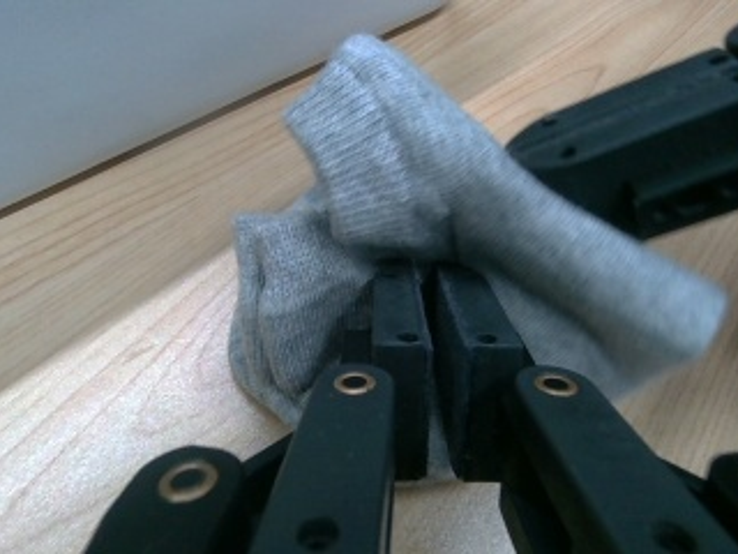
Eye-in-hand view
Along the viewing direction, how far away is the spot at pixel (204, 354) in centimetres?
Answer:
11.4
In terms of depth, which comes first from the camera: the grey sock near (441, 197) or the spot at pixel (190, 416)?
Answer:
grey sock near (441, 197)
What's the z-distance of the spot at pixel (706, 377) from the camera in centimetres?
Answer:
12.9
